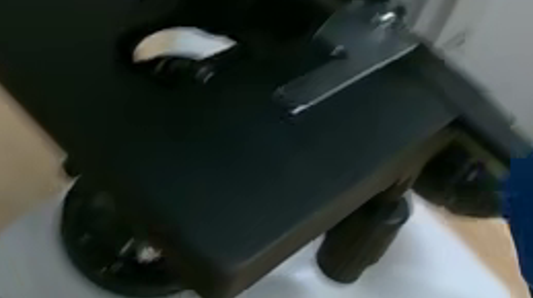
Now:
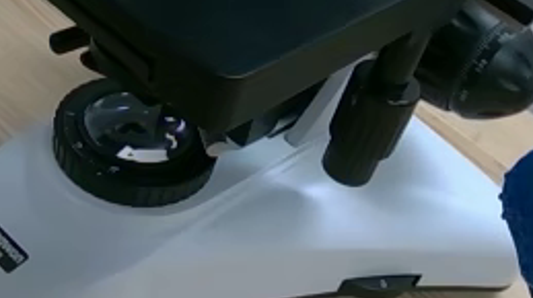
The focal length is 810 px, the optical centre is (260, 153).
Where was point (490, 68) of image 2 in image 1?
[481, 178]
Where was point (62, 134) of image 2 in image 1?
[69, 225]
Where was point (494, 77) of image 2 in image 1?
[484, 184]
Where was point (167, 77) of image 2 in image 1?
[174, 250]
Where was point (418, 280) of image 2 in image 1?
out of view
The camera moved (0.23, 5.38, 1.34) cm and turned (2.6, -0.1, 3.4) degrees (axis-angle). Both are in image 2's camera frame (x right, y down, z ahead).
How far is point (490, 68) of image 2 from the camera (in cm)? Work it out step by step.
Same point in image 1: (481, 178)
Lens distortion: small
Corrected for the turn = (481, 178) rotated by (-2.6, 0.1, -3.4) degrees = (485, 202)
Disparity in y = 202 - 68 = 134 px
Pixels from centre = 202 - 153 = 49 px
Depth = (focal length × move down - pixels from centre × move ahead) / disparity = (810 × 5.38 - 49 × 1.34) / 134 = (4357.8 - 65.66) / 134 = 4292.14 / 134 = 32.0 cm
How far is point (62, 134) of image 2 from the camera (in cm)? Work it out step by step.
Same point in image 1: (69, 225)
Lens distortion: small
Corrected for the turn = (69, 225) rotated by (-2.6, 0.1, -3.4) degrees = (75, 273)
Disparity in y = 273 - 134 = 139 px
Pixels from centre = 273 - 153 = 120 px
Depth = (focal length × move down - pixels from centre × move ahead) / disparity = (810 × 5.38 - 120 × 1.34) / 139 = (4357.8 - 160.8) / 139 = 4197 / 139 = 30.2 cm
